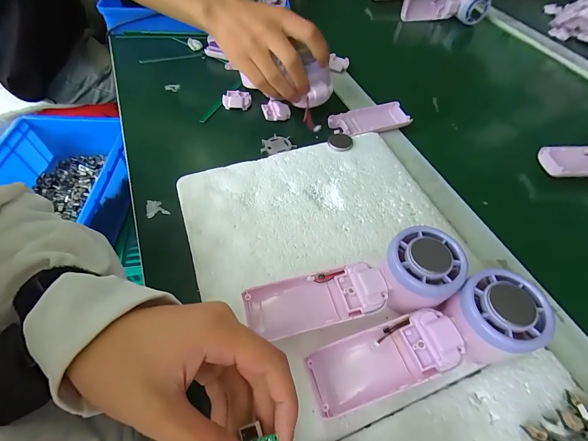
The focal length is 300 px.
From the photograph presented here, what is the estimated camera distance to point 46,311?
17.4 centimetres

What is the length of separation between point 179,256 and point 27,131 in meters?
0.69

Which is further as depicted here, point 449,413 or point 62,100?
point 62,100

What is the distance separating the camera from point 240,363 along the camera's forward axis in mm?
172

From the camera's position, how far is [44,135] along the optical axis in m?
0.73

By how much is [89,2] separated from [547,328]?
1.11m

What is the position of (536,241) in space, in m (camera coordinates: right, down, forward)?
(0.306, 0.027, 0.379)

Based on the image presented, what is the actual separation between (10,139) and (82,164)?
0.14 meters

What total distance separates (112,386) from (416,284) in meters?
0.20

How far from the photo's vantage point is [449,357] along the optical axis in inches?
7.99

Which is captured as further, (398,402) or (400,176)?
(400,176)

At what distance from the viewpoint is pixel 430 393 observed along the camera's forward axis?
0.731 feet

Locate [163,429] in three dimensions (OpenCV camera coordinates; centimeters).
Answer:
(-6.8, 10.9, 15.7)

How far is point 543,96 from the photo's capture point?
2.137ft

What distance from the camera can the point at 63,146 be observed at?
75.5 cm

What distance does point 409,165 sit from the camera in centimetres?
36.8

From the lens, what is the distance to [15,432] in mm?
189

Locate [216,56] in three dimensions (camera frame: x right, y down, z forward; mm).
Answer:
(-124, -260, 478)

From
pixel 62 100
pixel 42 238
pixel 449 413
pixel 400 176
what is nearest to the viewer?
pixel 449 413

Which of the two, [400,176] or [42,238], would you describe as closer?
[42,238]

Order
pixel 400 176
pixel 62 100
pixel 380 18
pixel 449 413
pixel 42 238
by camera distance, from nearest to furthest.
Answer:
pixel 449 413
pixel 42 238
pixel 400 176
pixel 380 18
pixel 62 100

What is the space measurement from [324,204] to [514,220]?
256mm

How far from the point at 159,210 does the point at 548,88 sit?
0.80 metres
